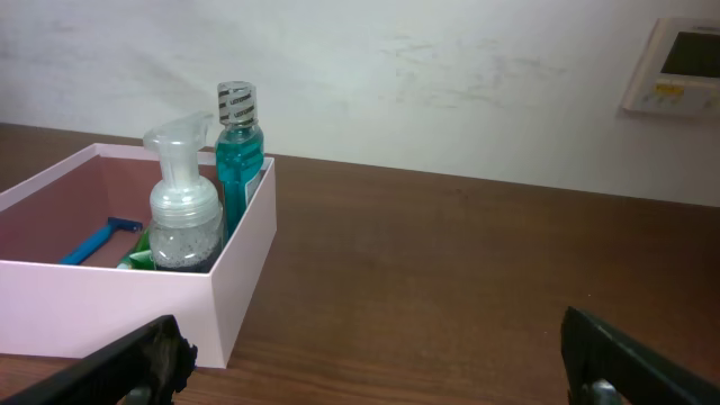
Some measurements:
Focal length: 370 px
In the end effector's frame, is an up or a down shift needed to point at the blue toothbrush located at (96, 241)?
down
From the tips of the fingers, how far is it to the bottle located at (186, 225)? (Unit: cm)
17.7 centimeters
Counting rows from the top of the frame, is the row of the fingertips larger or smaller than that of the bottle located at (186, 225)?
larger
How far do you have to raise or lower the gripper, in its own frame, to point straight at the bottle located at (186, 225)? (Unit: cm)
down by 4.0 centimeters
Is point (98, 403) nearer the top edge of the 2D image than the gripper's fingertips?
no
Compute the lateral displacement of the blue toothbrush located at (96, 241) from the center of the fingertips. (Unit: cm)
left by 26.8 centimeters
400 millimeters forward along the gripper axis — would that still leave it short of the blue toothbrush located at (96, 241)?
no
